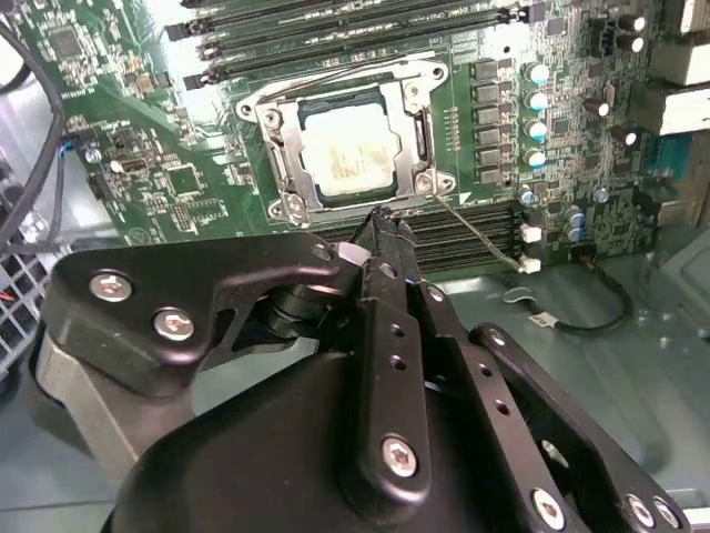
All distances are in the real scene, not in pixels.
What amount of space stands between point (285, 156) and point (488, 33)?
11.0cm

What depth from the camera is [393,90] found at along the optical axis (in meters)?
0.204

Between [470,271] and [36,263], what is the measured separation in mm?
267

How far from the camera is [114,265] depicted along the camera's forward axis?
0.074 meters

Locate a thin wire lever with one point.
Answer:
[490,245]

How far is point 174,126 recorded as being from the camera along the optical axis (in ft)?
0.728

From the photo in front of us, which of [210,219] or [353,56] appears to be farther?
[210,219]

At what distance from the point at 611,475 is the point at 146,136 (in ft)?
0.772

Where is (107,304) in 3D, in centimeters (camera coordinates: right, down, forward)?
(-3.7, 0.6, 6.6)

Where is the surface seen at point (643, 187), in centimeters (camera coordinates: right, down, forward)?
(15.2, -4.0, 22.7)

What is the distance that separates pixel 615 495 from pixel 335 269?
0.236 ft

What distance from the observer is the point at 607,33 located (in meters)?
0.188

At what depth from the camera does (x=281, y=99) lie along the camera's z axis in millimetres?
211

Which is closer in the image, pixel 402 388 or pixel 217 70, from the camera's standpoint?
pixel 402 388

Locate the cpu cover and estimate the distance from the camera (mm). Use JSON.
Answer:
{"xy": [286, 143], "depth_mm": 218}

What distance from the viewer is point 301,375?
7.8 centimetres

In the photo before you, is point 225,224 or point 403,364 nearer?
point 403,364

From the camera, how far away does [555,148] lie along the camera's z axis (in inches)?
8.77

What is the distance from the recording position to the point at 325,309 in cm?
11.1
